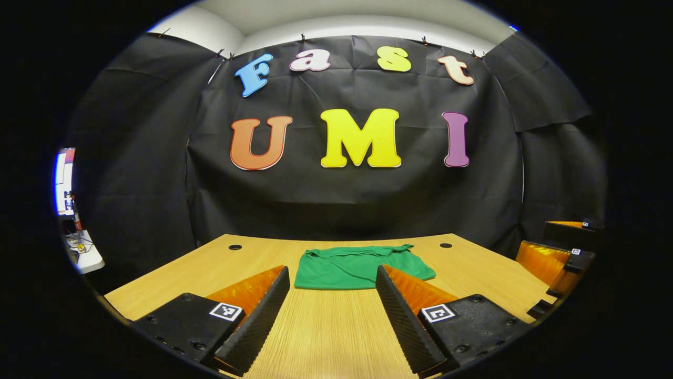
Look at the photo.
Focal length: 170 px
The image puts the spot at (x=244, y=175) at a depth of 743mm.
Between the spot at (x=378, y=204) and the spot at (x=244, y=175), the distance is 663mm.
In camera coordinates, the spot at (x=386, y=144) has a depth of 743mm.
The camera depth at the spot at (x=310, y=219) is 769mm.
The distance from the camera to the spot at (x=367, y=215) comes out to 764mm.
